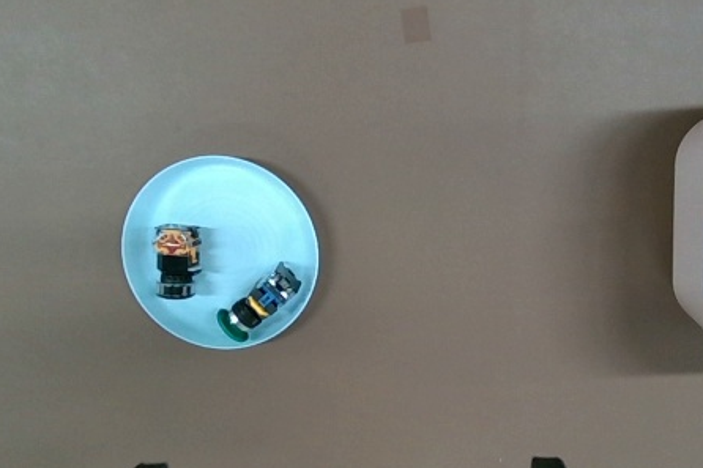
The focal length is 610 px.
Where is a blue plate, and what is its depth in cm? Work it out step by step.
Pixel: (256, 224)
Opposite edges: (122, 252), (317, 252)
Apparent size = 317 − 122 = 195 px
Physical size ≈ 18.6 cm
Distance = focal length × physical size ÷ apparent size = 610 × 18.6 ÷ 195 = 58.2 cm
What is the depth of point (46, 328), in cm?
60.8
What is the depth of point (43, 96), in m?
0.56
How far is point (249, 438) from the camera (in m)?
0.63
